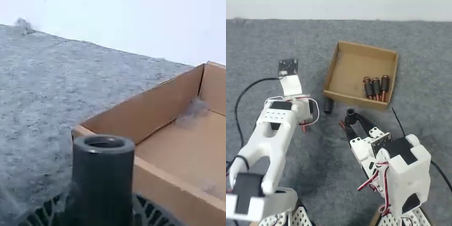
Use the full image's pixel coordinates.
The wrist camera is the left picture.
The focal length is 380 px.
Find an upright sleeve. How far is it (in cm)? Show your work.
Position in the image: (101, 186)
Edge pixels: (66, 198), (131, 199)
Size in pixels = sqrt((131 - 66)^2 + (199 - 198)^2) = 65 px
Real size: about 1.9 cm
Distance = focal length * real size / size in pixels = 380 * 1.9 / 65 = 11.1 cm
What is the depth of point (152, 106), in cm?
29.4
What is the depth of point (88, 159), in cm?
10.8
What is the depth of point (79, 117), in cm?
31.5
